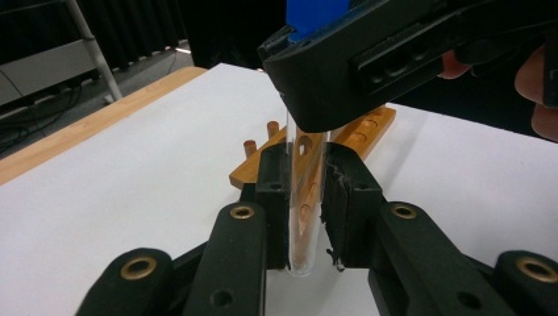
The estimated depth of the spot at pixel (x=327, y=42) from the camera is 6.6 cm.
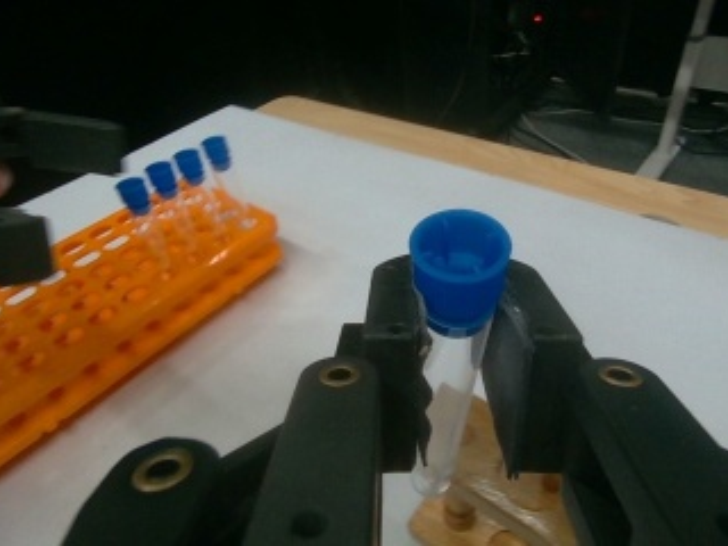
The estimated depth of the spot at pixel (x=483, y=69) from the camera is 156.4 cm.
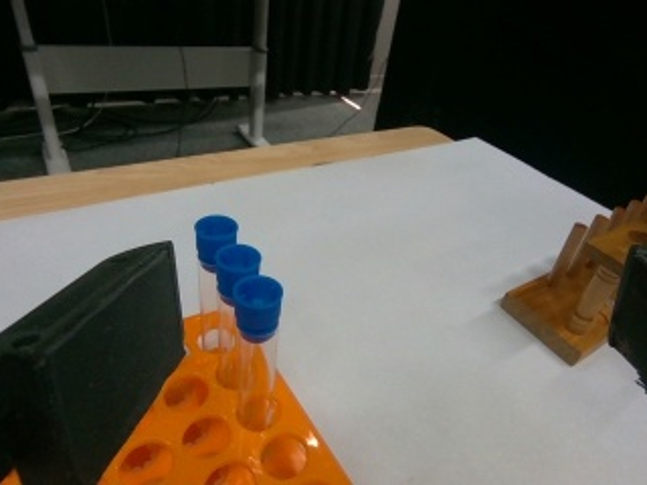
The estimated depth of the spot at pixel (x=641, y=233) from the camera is 28.0 cm.
